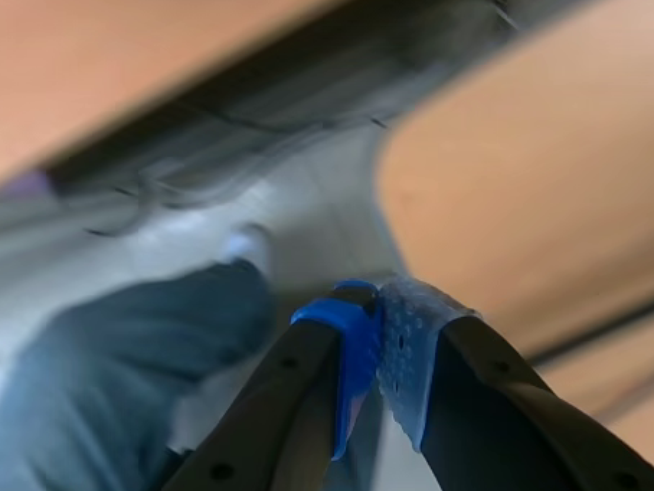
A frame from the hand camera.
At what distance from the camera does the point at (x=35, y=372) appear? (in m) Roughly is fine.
0.68 metres
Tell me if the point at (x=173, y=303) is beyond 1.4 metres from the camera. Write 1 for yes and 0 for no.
0
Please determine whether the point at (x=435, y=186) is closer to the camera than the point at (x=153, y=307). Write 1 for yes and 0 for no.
1
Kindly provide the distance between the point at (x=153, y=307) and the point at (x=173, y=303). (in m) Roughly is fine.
0.04 metres
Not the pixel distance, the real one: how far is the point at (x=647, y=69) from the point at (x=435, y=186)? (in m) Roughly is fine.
0.14 metres
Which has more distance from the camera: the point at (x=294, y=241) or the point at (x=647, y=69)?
the point at (x=294, y=241)
